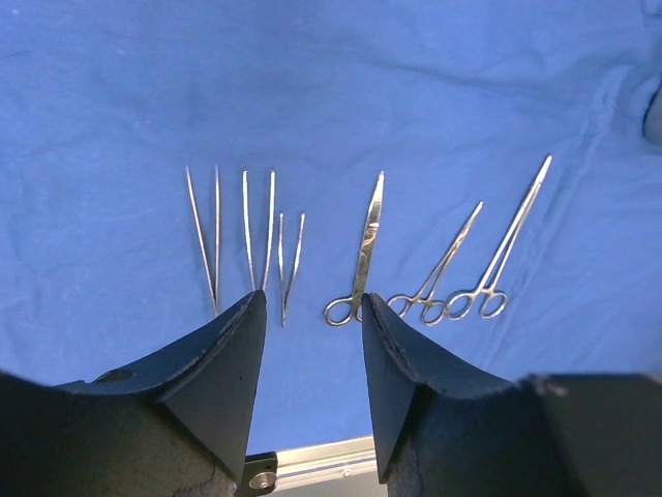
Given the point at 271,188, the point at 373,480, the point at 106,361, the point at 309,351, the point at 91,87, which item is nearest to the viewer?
the point at 91,87

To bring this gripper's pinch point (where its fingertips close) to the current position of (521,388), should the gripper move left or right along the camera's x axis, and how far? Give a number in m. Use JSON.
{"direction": "right", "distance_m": 0.022}

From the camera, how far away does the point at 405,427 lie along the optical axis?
0.068m

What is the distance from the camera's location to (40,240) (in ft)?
0.787

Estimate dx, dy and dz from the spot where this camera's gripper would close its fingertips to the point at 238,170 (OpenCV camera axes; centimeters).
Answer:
(-5.1, -6.8, 10.1)

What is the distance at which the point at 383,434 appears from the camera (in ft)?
0.312

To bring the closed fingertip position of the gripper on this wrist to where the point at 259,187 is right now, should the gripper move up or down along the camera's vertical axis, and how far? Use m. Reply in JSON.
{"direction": "up", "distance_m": 0.059}

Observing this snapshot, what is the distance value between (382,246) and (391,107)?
0.344ft

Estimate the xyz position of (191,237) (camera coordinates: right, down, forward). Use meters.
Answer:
(-0.090, -0.010, 0.266)

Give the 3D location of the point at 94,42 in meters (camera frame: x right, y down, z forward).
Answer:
(-0.115, -0.103, 0.197)

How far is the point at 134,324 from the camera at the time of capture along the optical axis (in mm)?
289

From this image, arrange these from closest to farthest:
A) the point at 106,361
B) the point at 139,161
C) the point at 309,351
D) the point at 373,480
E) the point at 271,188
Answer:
the point at 139,161 < the point at 271,188 < the point at 106,361 < the point at 309,351 < the point at 373,480

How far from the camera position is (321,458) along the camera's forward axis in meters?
0.455

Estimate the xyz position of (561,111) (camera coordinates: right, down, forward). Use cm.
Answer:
(16.7, -10.2, 29.0)

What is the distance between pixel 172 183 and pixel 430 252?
0.661 ft

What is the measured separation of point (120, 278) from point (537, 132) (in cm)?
30.9

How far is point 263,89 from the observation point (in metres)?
0.229

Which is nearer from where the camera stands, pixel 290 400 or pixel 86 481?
pixel 86 481

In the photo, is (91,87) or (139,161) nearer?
(91,87)

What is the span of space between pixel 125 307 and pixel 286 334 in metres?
0.123

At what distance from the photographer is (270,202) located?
267 millimetres

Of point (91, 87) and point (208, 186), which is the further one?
point (208, 186)

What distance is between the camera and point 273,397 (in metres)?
0.373

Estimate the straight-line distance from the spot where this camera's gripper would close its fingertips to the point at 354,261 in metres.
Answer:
0.167

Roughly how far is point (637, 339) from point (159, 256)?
55.7 centimetres

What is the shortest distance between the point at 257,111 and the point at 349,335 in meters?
0.205

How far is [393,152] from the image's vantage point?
0.273 m
